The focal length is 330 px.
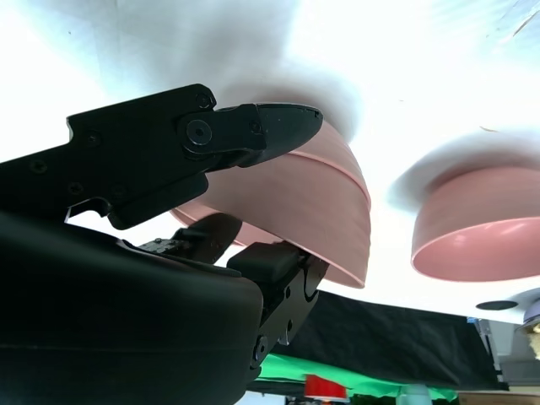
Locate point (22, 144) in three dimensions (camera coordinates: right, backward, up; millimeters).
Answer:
(-197, -259, 48)

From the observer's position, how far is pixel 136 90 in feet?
0.67

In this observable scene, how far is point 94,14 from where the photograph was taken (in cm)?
16.3

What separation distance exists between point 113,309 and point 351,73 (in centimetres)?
17.0

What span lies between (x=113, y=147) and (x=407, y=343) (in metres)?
0.83

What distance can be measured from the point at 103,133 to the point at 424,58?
164mm

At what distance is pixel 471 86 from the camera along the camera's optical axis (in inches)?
7.27

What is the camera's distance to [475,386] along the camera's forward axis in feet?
2.45

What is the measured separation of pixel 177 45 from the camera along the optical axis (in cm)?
17.5

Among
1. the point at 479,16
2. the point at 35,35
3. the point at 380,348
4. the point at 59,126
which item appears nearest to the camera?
the point at 479,16

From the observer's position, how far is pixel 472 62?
0.17 metres

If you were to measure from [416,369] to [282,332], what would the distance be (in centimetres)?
77.2

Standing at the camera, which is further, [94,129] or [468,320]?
[468,320]

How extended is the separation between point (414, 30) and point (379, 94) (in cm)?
4.1

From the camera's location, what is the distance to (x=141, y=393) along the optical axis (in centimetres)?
6.2

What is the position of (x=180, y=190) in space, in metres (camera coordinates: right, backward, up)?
(-0.025, -0.090, 0.004)

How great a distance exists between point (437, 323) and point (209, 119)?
0.85 m

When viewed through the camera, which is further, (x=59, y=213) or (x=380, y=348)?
(x=380, y=348)

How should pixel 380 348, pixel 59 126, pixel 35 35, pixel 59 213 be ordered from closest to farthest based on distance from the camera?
pixel 59 213 < pixel 35 35 < pixel 59 126 < pixel 380 348

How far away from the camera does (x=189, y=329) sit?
0.224ft

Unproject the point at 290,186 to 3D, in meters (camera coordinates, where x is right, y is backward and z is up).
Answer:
(0.007, -0.137, 0.007)

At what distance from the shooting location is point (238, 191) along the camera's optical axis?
0.436ft

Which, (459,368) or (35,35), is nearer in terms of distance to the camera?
(35,35)
